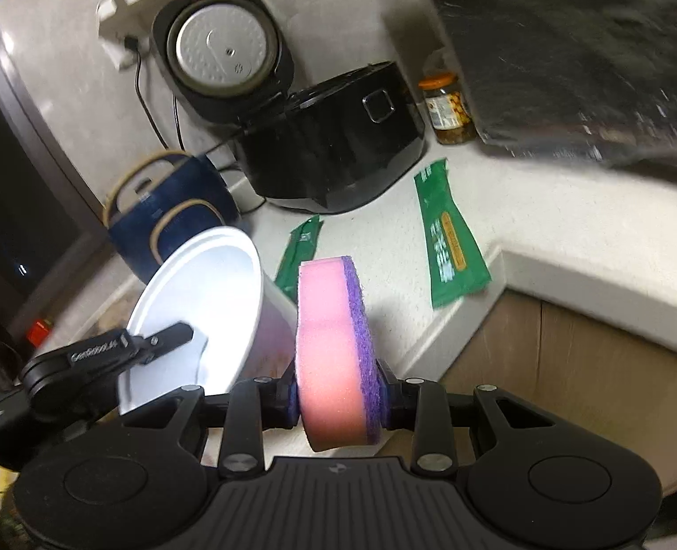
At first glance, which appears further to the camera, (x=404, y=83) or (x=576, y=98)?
(x=404, y=83)

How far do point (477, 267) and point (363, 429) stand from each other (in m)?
0.200

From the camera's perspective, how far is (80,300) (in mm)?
565

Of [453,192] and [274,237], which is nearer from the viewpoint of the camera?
[453,192]

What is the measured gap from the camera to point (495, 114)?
339mm

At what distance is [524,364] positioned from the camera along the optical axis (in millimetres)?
378

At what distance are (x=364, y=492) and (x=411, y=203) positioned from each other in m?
0.403

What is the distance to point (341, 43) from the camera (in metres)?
0.564

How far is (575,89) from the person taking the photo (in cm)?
23.5

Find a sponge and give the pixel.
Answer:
(334, 356)

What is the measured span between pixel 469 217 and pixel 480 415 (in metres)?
0.309

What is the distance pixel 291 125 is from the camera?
397 millimetres

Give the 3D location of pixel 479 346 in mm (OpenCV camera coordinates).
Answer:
(161, 80, 344)

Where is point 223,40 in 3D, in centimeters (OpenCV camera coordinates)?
(-22.2, -46.3, 49.7)

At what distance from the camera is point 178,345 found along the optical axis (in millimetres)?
232

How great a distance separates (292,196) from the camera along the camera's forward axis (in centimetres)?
48.9

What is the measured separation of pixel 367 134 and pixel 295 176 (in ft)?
0.391

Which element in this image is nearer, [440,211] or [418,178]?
[440,211]
